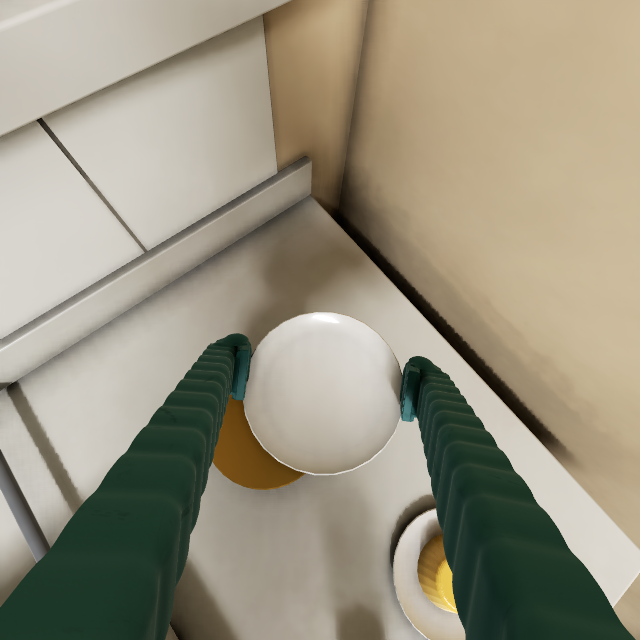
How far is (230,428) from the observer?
32.7 cm

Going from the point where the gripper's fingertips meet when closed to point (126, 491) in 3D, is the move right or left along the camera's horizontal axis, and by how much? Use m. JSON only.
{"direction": "left", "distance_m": 0.051}

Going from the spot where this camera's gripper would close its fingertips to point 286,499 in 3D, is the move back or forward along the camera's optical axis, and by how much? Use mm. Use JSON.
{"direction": "forward", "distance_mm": 126}

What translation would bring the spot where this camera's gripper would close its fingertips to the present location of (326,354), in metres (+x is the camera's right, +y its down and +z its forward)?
(0.001, -0.015, 0.015)

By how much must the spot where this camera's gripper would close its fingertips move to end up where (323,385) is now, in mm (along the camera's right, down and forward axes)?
(-2, 10, 6)

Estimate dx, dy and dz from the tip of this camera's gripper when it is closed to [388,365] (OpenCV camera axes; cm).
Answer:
(5.3, -0.6, 0.8)

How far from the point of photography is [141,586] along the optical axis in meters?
0.063

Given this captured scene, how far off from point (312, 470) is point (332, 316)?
12.5cm

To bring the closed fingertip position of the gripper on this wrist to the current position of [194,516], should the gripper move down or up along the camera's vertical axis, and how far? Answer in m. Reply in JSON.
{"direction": "down", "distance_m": 0.018}

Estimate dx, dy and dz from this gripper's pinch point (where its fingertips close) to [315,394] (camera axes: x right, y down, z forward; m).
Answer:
(-0.008, 0.017, 0.003)

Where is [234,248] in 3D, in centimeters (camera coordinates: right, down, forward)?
(-12.4, -10.4, 53.1)

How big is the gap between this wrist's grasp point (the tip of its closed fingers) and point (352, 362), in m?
0.028

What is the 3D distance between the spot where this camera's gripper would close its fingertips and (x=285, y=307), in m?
0.220

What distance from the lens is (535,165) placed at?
33.7cm

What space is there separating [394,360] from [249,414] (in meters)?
0.126

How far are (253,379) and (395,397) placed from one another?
11.7 cm

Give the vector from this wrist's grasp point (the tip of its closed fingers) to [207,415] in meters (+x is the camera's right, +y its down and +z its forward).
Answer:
(-0.049, -0.007, -0.157)

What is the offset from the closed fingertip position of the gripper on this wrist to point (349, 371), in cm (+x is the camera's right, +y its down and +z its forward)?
(2.0, -0.1, 1.1)

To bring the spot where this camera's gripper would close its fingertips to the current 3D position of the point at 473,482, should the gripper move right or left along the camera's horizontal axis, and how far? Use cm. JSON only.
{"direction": "right", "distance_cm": 4.3}

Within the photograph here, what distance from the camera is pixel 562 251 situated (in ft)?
1.208
